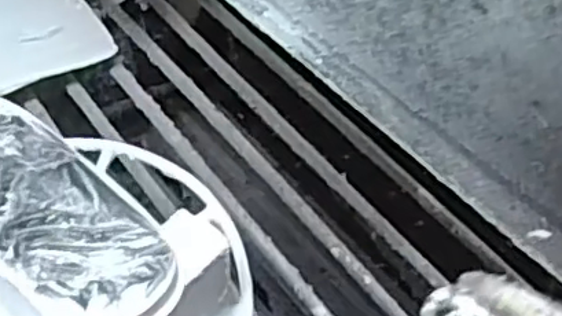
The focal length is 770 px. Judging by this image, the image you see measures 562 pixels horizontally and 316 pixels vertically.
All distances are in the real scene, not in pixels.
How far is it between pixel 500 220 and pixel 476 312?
1.466 ft

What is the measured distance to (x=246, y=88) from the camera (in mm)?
1096

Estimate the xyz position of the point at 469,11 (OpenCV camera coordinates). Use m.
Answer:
(0.153, -0.120, 0.643)

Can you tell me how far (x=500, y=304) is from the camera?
26.8 centimetres

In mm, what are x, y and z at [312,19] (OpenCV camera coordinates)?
(34, -151, 842)

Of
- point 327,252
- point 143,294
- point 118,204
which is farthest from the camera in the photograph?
point 327,252

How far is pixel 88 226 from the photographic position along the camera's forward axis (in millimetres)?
407

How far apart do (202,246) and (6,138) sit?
0.135 m

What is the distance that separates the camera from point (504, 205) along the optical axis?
718 millimetres

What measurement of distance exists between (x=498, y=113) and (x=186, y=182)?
0.908 feet

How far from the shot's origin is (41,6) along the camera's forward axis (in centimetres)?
108.9

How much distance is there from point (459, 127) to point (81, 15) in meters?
0.600

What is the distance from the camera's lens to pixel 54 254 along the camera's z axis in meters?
0.391

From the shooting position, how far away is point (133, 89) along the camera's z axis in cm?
109.2

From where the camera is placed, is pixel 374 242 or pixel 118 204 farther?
pixel 374 242

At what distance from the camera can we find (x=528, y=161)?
0.674 m

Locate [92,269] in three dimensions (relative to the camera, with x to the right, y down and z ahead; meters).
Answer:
(-0.096, 0.057, 0.389)

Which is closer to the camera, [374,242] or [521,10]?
[521,10]

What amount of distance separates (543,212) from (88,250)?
442mm

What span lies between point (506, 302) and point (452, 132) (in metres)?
0.485

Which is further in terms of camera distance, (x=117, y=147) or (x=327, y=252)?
(x=327, y=252)

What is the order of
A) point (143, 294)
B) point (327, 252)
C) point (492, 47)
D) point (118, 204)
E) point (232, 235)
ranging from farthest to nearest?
point (327, 252) > point (492, 47) > point (232, 235) > point (118, 204) > point (143, 294)

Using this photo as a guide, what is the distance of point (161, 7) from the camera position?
1.229m
